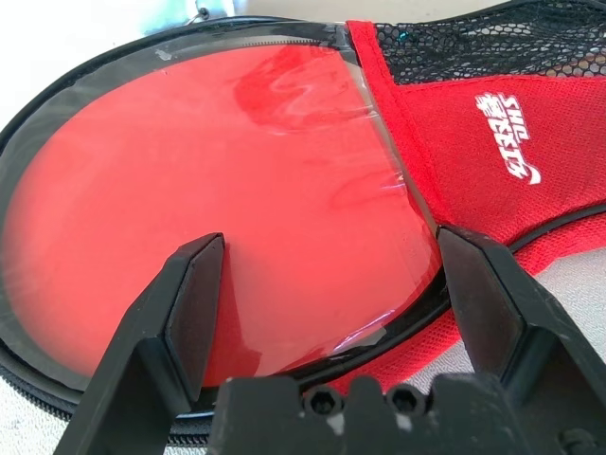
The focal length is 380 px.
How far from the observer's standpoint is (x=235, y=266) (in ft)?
0.408

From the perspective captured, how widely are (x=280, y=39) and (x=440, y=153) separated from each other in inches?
3.73

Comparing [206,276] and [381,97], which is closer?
[206,276]

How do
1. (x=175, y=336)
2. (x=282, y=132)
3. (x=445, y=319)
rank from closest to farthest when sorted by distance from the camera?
(x=175, y=336), (x=445, y=319), (x=282, y=132)

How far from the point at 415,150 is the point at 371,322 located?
6.8 centimetres

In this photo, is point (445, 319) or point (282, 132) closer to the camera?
point (445, 319)

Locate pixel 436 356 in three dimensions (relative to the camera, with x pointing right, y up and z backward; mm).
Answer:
(38, -37, -109)

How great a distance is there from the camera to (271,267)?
0.405ft

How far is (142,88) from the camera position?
0.169m

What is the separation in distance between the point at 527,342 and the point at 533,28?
16.1cm

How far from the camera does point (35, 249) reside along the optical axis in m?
0.131

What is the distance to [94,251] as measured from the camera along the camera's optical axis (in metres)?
0.130

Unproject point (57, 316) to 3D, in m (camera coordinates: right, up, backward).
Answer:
(-0.078, -0.027, -0.118)

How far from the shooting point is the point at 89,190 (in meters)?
0.143

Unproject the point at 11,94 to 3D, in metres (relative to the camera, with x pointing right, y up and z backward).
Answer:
(-0.147, 0.069, -0.187)

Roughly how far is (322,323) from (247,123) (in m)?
0.088

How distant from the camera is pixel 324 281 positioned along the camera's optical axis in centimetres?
12.1

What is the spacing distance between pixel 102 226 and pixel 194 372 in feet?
0.243

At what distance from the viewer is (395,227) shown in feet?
0.421

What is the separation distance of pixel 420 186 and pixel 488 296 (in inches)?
2.17

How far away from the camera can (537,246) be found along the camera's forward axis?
0.121 meters

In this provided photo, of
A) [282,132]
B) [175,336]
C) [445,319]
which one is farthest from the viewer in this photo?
[282,132]
